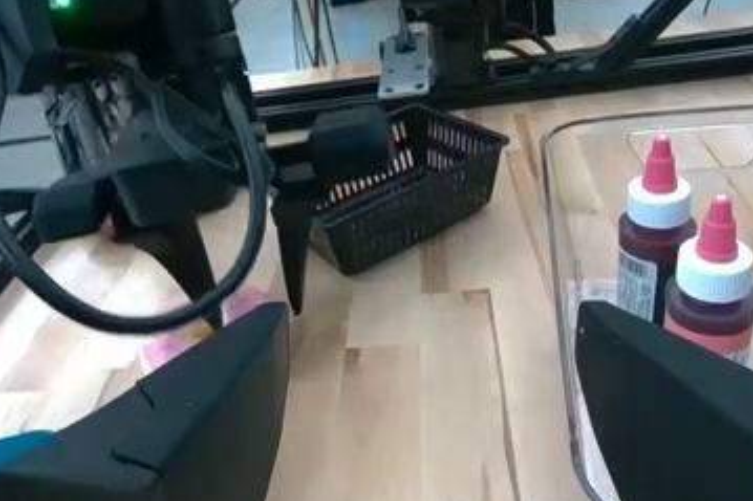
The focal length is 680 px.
Query: I want to add a text label beside the bottle @ (712, 288) on its side away from the gripper. Should it go to the left or right of the bottle @ (712, 288)?
Result: right
Query: If you stood in front of the camera looking at it, would the bottle @ (712, 288) be on your left?
Result: yes
